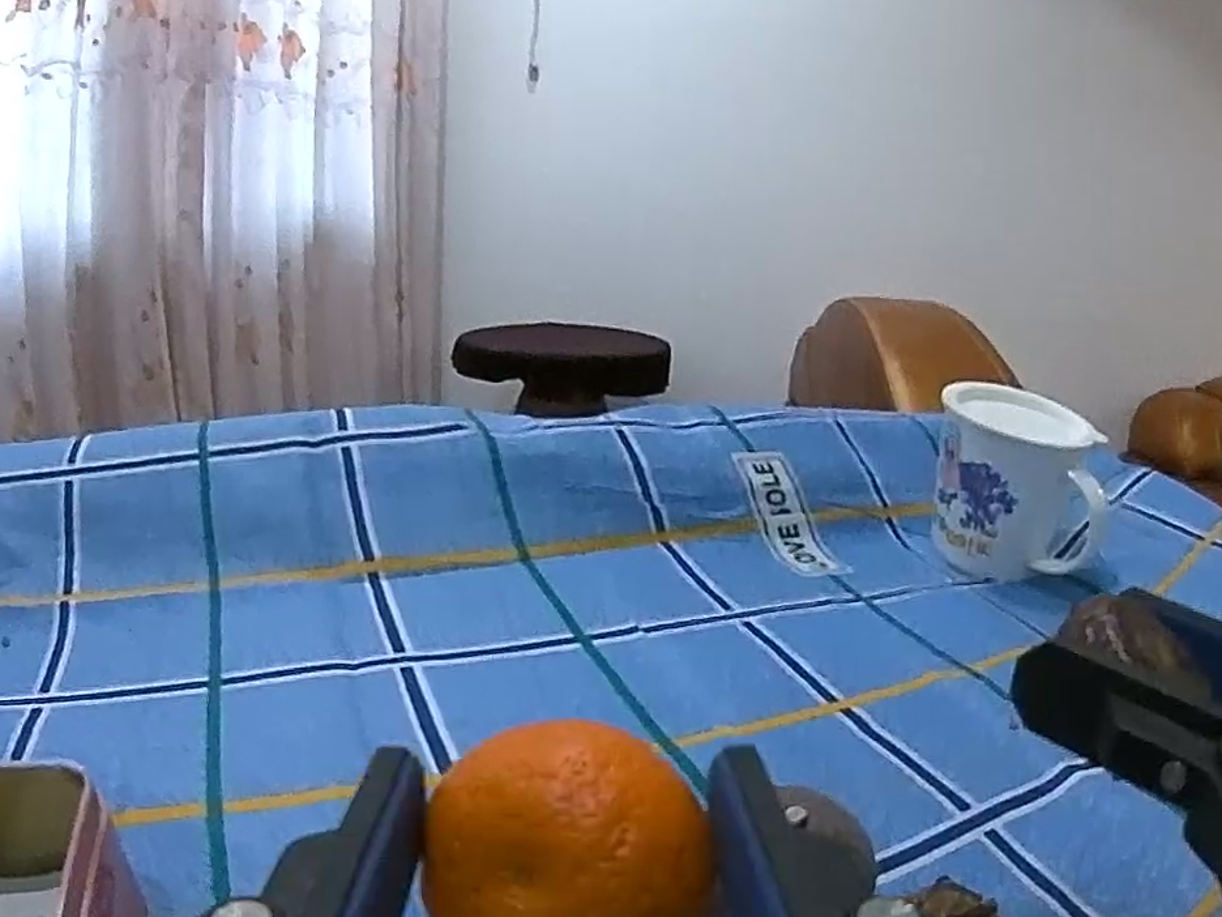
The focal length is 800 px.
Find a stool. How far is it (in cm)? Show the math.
Pixel: (569, 370)
Edge pixels: (456, 370), (669, 370)
Size in pixels = 669 - 456 = 213 px
Real size ≈ 56.6 cm
Depth = focal length × real size / size in pixels = 800 × 56.6 / 213 = 212.6 cm
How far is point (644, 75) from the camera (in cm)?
216.3
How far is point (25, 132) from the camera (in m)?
0.895
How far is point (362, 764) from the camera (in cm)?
25.4
